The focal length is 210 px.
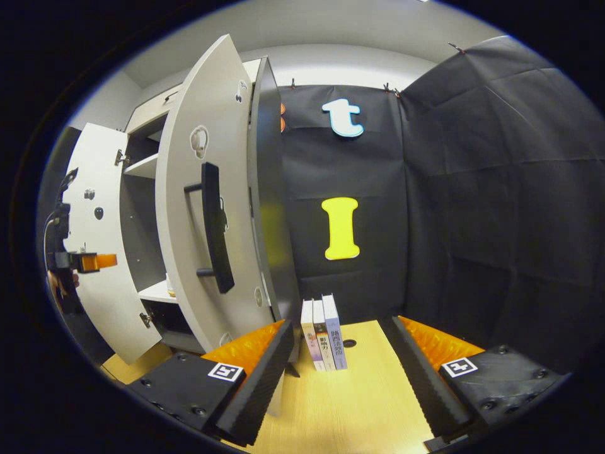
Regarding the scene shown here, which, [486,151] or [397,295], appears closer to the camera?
[486,151]

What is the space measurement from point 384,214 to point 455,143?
524 millimetres

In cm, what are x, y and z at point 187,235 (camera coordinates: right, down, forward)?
(-13.0, 1.0, 19.9)

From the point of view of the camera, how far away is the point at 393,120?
90.3 cm

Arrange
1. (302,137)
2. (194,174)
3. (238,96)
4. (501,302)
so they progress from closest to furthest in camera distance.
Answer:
(194,174) → (238,96) → (501,302) → (302,137)

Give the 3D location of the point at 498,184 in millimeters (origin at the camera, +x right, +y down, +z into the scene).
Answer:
(625, -171, 406)

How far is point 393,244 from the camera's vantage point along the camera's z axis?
0.944 metres

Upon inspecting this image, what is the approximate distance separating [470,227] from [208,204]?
0.797 metres

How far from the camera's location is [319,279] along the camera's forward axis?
92.0 cm

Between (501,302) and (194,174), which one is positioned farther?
(501,302)

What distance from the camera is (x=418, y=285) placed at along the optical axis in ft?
2.820

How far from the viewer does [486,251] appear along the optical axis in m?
0.474

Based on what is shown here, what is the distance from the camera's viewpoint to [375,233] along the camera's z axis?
93.4 cm

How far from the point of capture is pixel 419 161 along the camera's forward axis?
805 mm

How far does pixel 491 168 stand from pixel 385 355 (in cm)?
83.3

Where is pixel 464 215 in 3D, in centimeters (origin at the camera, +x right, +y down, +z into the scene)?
(60.5, -5.6, 57.7)

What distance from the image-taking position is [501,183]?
393 mm

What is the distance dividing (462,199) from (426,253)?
13.96 inches

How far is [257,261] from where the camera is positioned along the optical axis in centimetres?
42.7

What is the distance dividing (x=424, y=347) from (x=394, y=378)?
0.566 meters

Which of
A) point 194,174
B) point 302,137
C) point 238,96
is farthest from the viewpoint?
point 302,137

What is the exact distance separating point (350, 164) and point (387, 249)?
1.686ft

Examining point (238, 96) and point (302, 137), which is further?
point (302, 137)
